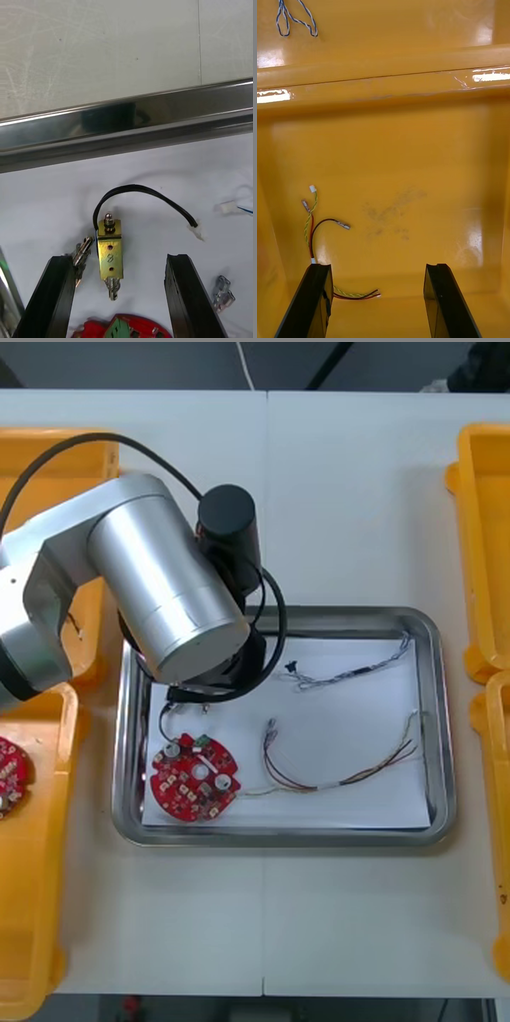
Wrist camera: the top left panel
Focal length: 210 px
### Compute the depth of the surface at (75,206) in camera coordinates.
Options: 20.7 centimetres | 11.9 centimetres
11.9 centimetres

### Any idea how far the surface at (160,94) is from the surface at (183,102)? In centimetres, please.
0.9 centimetres

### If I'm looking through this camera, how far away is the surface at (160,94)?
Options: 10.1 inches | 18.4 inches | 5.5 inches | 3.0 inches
3.0 inches

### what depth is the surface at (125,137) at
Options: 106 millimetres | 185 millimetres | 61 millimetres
106 millimetres

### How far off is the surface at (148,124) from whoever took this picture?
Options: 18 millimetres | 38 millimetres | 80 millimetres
80 millimetres

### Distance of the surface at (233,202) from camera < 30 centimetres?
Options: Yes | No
Yes

